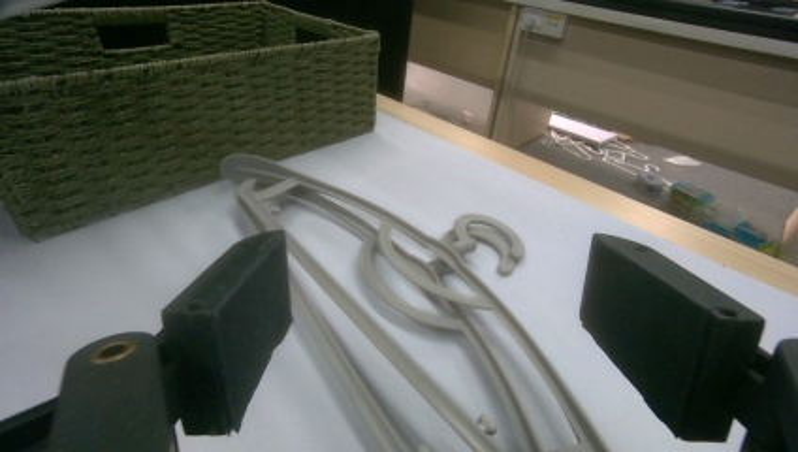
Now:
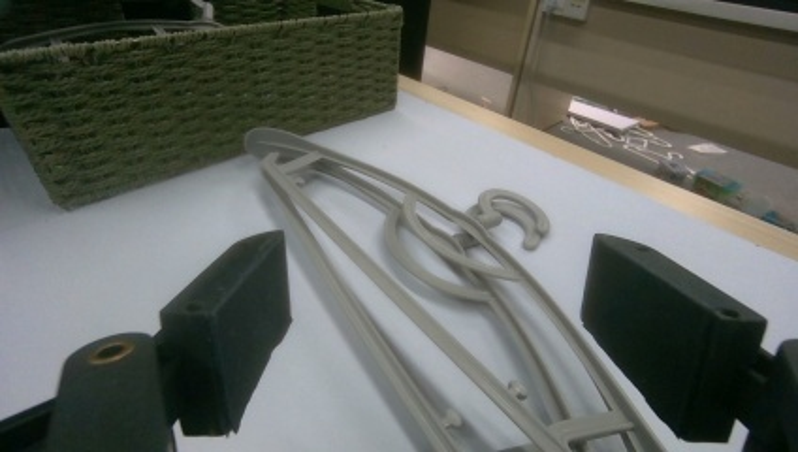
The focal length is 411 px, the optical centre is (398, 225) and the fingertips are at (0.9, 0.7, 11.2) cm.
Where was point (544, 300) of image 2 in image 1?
[516, 329]
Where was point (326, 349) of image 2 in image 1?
[300, 383]
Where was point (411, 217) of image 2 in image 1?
[386, 245]
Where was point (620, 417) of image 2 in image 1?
[588, 448]
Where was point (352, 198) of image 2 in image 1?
[329, 224]
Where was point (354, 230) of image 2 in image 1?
[329, 258]
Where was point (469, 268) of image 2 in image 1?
[443, 296]
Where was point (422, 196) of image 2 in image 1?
[397, 223]
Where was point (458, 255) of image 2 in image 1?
[432, 283]
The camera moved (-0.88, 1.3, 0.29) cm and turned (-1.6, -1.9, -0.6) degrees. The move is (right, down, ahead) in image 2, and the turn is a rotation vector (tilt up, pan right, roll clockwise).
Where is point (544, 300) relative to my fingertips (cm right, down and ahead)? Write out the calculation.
In image 1: (516, 329)
Lens distortion: small
Corrected for the turn = (516, 329) rotated by (1.6, 1.9, 0.6) degrees = (529, 319)
Parallax in y = 319 − 300 = 19 px
Pixels from centre = 319 − 225 = 94 px
Depth = (focal length × move down − pixels from centre × move ahead) / parallax = (411 × 1.3 − 94 × 0.29) / 19 = (534.3 − 27.26) / 19 = 507.04 / 19 = 26.7 cm
Right of the camera = (x − centre x) × depth / focal length = (544 − 398) × 26.7 / 411 = 9.5 cm
Down from the camera = (y − centre y) × depth / focal length = (300 − 225) × 26.7 / 411 = 4.9 cm
Offset = (right, down, depth) − fingertips = (9.5, 4.9, 26.7) − (0.9, 0.7, 11.2) = (8.6, 4.2, 15.5) cm
Between the fingers? no
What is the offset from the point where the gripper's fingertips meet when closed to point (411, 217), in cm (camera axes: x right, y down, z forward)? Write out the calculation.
In image 1: (386, 245)
Lens distortion: small
Corrected for the turn = (386, 245) rotated by (1.6, 1.9, 0.6) degrees = (399, 233)
Parallax in y = 233 − 217 = 16 px
Pixels from centre = 233 − 225 = 8 px
Depth = (focal length × move down − pixels from centre × move ahead) / parallax = (411 × 1.3 − 8 × 0.29) / 16 = (534.3 − 2.32) / 16 = 531.98 / 16 = 33.2 cm
Right of the camera = (x − centre x) × depth / focal length = (411 − 398) × 33.2 / 411 = 1.1 cm
Down from the camera = (y − centre y) × depth / focal length = (217 − 225) × 33.2 / 411 = -0.6 cm
Offset = (right, down, depth) − fingertips = (1.1, -0.6, 33.2) − (0.9, 0.7, 11.2) = (0.2, -1.3, 22.0) cm
Between the fingers? no
